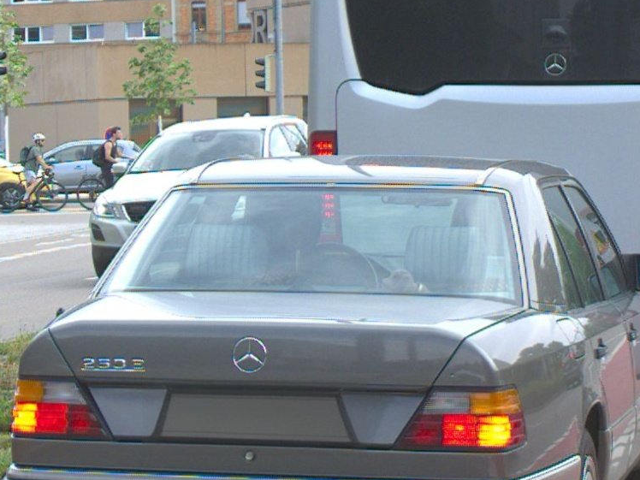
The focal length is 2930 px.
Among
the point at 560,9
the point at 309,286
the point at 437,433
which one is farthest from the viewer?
the point at 560,9

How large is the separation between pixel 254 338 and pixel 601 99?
618cm

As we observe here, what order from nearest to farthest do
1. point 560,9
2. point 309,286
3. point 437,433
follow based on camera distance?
1. point 437,433
2. point 309,286
3. point 560,9

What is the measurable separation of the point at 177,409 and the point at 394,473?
2.16 feet

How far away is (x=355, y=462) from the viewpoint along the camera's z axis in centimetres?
826

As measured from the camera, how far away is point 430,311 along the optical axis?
864 cm

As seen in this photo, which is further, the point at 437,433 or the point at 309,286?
the point at 309,286

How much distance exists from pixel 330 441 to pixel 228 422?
296 mm

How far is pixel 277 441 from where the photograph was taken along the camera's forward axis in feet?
27.5

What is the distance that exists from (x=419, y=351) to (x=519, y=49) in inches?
248

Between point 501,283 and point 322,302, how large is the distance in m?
0.60

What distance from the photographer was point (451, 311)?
864 centimetres

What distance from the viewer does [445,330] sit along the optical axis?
829 centimetres

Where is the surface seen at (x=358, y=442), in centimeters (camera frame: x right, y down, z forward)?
(11, 56, 825)

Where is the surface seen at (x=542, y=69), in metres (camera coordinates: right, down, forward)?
(1.08, -0.82, 14.32)

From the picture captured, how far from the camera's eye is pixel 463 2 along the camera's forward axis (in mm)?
14425

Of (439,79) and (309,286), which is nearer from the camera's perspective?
(309,286)

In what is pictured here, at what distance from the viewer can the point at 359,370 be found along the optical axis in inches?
324

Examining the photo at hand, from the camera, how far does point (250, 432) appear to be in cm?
834

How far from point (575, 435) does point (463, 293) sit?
73 cm

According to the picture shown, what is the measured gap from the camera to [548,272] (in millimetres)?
9047

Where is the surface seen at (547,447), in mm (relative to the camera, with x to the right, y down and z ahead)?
(630, 574, 8249)

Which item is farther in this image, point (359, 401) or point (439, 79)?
point (439, 79)
